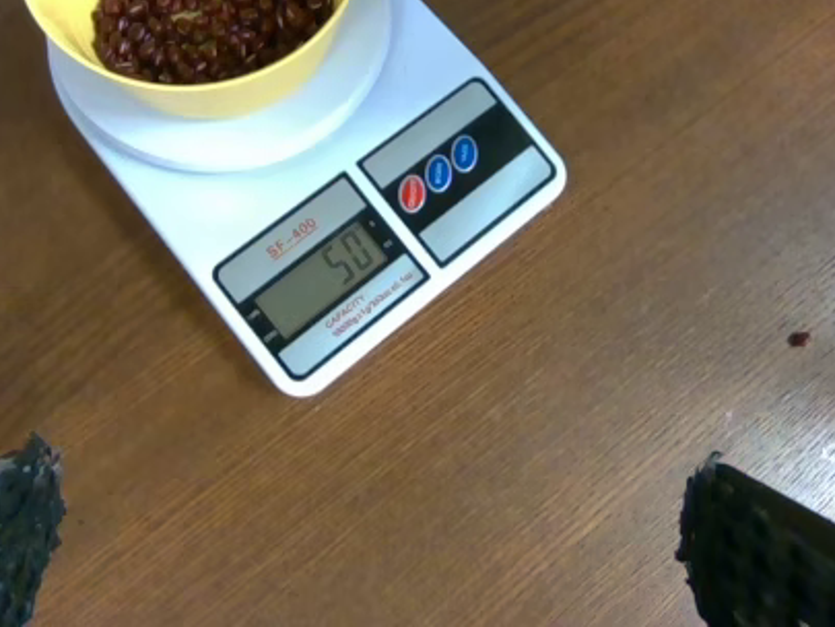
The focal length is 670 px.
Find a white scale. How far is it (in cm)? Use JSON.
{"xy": [324, 236], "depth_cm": 26.9}
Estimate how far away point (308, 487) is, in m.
0.262
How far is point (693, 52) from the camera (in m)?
0.326
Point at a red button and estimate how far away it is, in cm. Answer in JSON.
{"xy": [411, 186], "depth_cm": 27.8}
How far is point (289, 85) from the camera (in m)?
0.251
